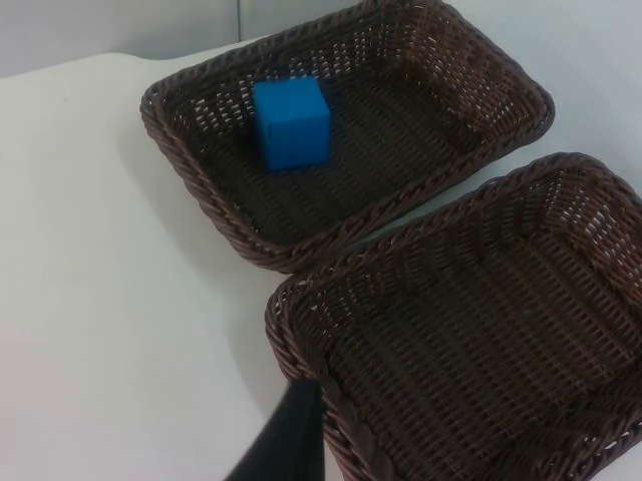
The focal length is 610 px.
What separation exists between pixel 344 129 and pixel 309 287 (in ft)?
0.617

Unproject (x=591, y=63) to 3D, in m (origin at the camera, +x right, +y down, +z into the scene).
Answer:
(0.275, -0.194, 0.641)

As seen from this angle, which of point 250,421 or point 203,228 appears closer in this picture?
point 250,421

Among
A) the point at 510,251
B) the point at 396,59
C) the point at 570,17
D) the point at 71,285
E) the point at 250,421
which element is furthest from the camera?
the point at 570,17

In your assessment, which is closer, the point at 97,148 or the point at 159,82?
the point at 159,82

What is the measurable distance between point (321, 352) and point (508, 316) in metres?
0.144

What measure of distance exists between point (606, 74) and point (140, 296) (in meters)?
0.507

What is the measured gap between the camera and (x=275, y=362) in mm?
436

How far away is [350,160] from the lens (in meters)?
0.516

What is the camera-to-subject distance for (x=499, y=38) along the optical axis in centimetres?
64.9

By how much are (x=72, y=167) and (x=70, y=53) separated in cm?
12.7

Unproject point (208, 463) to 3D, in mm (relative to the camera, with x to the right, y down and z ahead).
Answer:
(-75, 136, 396)

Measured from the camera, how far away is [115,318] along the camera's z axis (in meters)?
0.443

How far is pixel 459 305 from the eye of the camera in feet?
1.507

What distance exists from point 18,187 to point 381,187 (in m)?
0.290

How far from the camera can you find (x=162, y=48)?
23.82 inches

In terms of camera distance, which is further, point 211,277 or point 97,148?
point 97,148

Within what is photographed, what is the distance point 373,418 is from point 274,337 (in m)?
0.089

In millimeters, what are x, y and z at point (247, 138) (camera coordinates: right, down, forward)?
(-66, -95, 519)

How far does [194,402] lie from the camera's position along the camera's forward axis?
41.6 centimetres

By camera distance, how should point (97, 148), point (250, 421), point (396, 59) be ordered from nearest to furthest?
point (250, 421) → point (97, 148) → point (396, 59)

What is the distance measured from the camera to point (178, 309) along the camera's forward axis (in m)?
0.451

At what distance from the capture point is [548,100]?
49.9 cm
